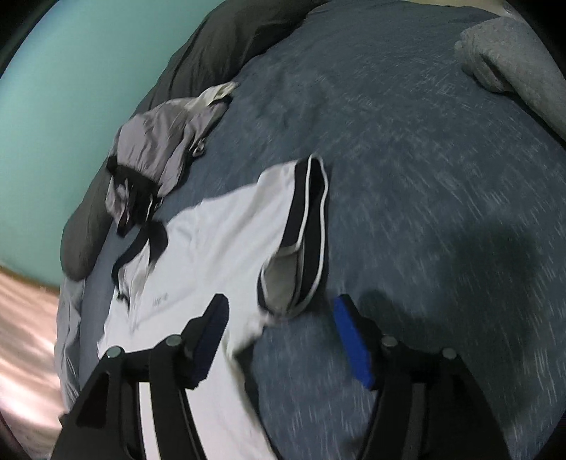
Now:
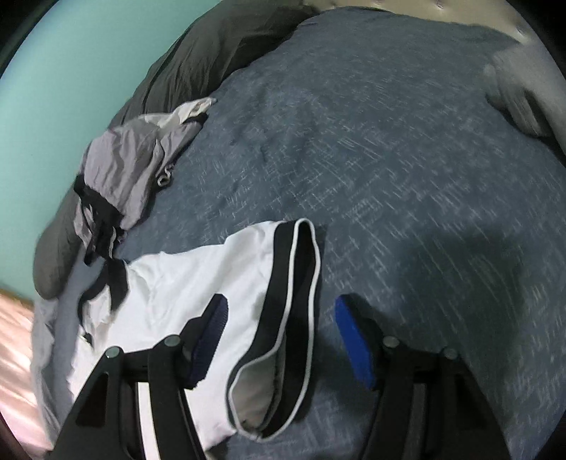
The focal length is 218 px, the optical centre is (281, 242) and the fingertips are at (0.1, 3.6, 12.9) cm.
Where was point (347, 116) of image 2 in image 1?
[349, 91]
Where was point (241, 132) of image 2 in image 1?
[265, 108]
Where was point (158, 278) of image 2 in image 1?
[199, 220]
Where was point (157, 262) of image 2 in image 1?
[197, 209]
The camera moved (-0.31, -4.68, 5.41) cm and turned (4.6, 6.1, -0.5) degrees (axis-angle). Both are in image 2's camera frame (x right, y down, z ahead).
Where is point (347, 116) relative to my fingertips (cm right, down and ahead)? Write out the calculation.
Match in image 1: (349, 91)
Lens distortion: too large to triangulate
Depth ≈ 18.3 cm
Right of the camera ≈ 6.6 cm
Down from the camera ≈ -12.5 cm
Offset = (right, down, depth) − fingertips = (6.6, -12.5, 18.3) − (0.1, 3.6, 12.9) = (6.5, -16.1, 5.4) cm
Between the fingers? no
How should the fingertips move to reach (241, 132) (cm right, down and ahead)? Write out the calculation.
Match in image 1: (265, 108)
Lens distortion: too large to triangulate
Depth ≈ 27.7 cm
Right of the camera ≈ -5.6 cm
Down from the camera ≈ -15.6 cm
Offset = (right, down, depth) − fingertips = (-5.6, -15.6, 27.7) − (0.1, 3.6, 12.9) = (-5.7, -19.2, 14.8) cm
Between the fingers? no
